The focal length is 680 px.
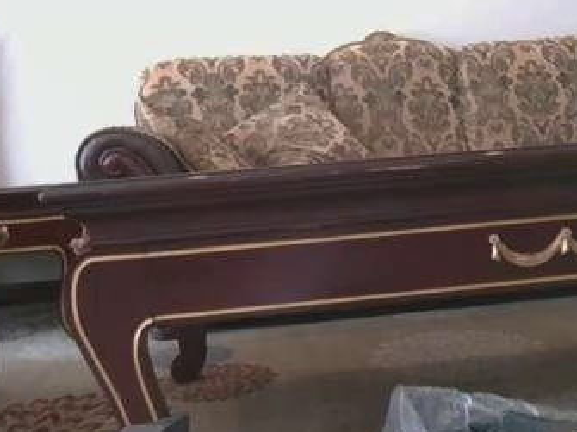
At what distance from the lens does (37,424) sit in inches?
57.73

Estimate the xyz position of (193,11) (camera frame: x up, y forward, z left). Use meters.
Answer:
(0.868, 2.989, 0.400)

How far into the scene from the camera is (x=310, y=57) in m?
2.777

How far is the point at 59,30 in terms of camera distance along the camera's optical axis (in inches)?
116.48

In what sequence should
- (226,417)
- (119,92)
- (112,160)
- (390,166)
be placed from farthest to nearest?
1. (119,92)
2. (112,160)
3. (226,417)
4. (390,166)

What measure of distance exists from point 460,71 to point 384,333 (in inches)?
51.75

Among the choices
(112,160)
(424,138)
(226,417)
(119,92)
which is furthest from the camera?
(119,92)

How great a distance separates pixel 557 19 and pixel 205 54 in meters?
1.579

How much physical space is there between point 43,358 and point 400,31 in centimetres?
202.3

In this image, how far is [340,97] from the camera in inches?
108.84

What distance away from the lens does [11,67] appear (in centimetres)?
295.5

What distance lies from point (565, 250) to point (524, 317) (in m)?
1.100

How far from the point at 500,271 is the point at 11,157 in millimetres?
2502

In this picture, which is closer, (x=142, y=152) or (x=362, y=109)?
(x=142, y=152)

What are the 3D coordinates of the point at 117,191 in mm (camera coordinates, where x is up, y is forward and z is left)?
(31, 920, 226)

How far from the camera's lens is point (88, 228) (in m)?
0.928

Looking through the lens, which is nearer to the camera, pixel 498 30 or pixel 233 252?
pixel 233 252

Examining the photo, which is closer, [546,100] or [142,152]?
[142,152]

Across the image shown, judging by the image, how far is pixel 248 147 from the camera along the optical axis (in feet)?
8.218

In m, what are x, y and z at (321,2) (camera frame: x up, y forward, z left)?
(0.920, 3.023, -0.146)

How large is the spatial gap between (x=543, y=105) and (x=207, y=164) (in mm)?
1437

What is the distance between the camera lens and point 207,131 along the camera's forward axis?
7.641ft

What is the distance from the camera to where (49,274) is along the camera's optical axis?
9.555ft
